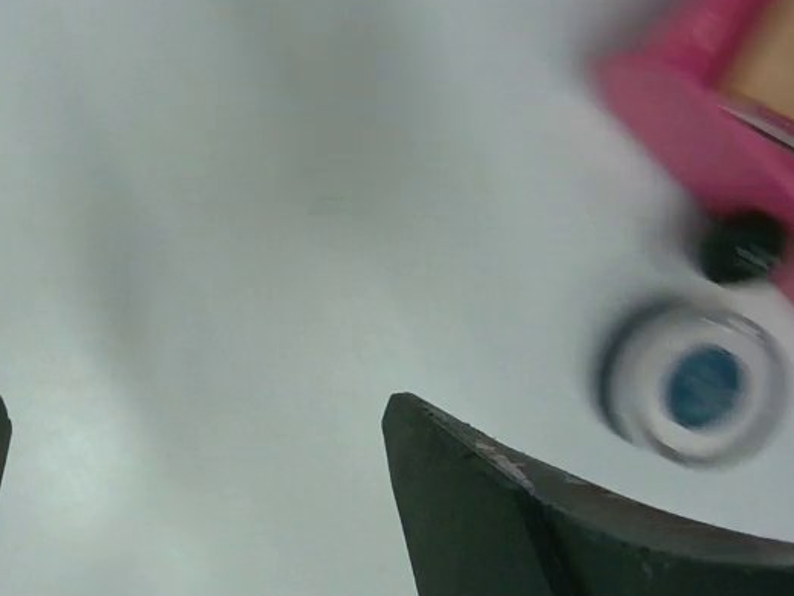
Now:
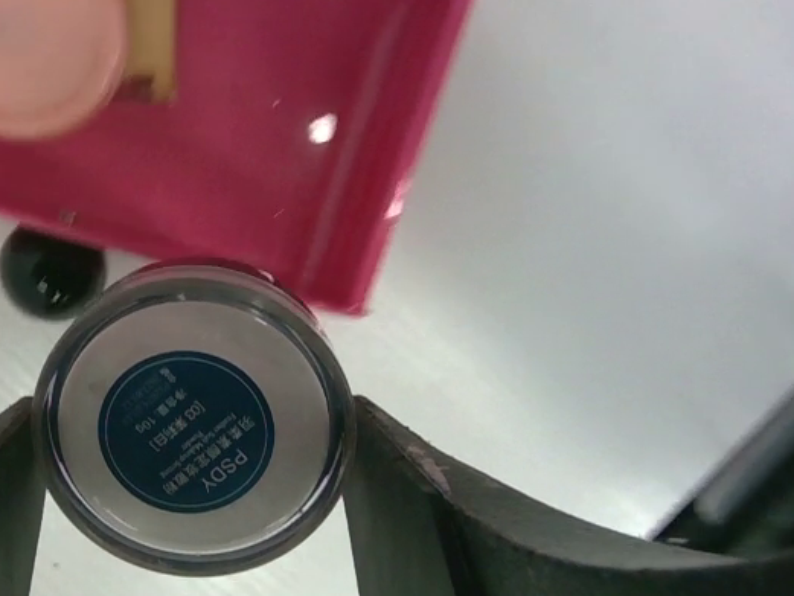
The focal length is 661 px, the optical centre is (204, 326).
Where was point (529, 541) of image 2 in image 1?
on the gripper
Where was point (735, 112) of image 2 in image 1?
out of view
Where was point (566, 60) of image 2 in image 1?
out of view
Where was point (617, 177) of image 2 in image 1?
out of view
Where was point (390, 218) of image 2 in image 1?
out of view
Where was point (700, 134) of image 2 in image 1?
out of view
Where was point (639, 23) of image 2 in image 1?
out of view
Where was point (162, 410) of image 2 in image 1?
out of view
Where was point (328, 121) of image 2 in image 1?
out of view
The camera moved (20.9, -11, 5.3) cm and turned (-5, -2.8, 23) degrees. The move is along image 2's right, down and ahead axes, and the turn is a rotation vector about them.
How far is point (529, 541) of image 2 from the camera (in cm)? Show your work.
Same point in image 1: it moves with the camera, so can't triangulate
Estimated depth: about 7.0 cm
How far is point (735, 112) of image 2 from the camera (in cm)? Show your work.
Same point in image 1: out of view, so can't triangulate
Estimated depth: about 21.3 cm
